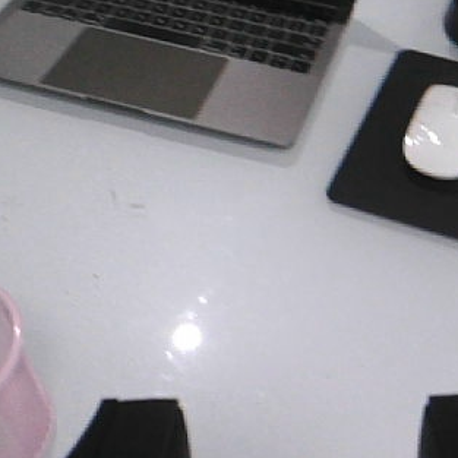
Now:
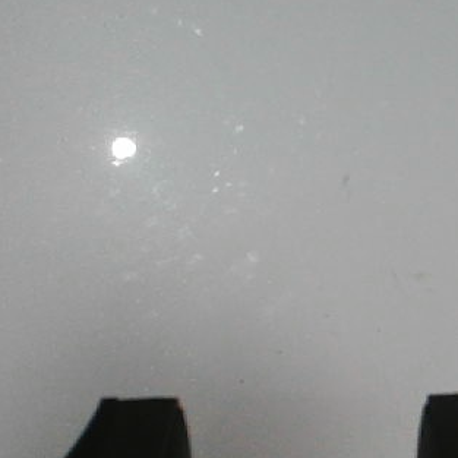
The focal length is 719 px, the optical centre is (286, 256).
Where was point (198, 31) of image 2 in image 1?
[298, 422]
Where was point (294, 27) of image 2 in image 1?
[388, 429]
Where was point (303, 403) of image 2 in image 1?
out of view
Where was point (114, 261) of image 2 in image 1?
out of view
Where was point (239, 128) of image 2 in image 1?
out of view
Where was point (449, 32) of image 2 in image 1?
out of view
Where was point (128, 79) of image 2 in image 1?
out of view
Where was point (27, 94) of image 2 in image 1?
out of view
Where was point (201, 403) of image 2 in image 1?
out of view
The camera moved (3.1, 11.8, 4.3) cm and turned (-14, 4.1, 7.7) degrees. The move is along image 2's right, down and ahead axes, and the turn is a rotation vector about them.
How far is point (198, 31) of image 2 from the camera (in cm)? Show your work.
Match in image 1: (298, 422)
Lens distortion: small
With the camera's turn undone = (298, 422) rotated by (14, -4.1, -7.7) degrees = (257, 244)
Shift in y = 244 − 31 = 213 px
Pixels from centre = 244 − 256 = -12 px
Depth = (focal length × move down − pixels from centre × move ahead) ÷ shift = (719 × 11.8 − (-12) × 4.3) ÷ 213 = (8484.2 − (-51.6)) ÷ 213 = 8535.8 ÷ 213 = 40.1 cm
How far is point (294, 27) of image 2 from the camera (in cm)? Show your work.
Match in image 1: (388, 429)
Lens distortion: small
With the camera's turn undone = (388, 429) rotated by (14, -4.1, -7.7) degrees = (344, 239)
Shift in y = 239 − 27 = 212 px
Pixels from centre = 239 − 256 = -17 px
Depth = (focal length × move down − pixels from centre × move ahead) ÷ shift = (719 × 11.8 − (-17) × 4.3) ÷ 212 = (8484.2 − (-73.1)) ÷ 212 = 8557.3 ÷ 212 = 40.4 cm
